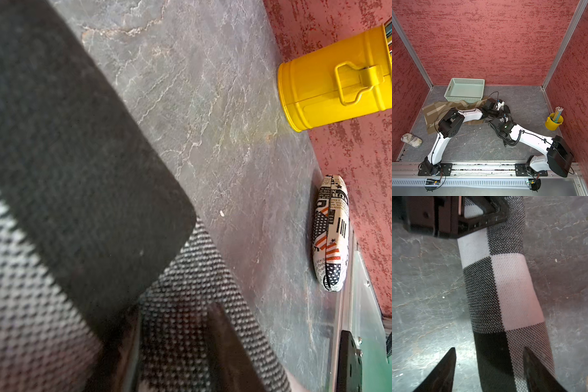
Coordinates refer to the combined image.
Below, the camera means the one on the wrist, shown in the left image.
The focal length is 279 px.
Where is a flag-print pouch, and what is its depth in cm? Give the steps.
Location: (331, 233)
Opposite edges: (330, 175), (330, 291)
Span in the image = 291 - 175 = 116 px
Real span ~ 14.9 cm
Depth = focal length * real span / span in the image = 279 * 14.9 / 116 = 35.8 cm
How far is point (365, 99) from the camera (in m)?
0.31
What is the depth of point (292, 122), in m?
0.37
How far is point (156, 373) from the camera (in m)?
0.09
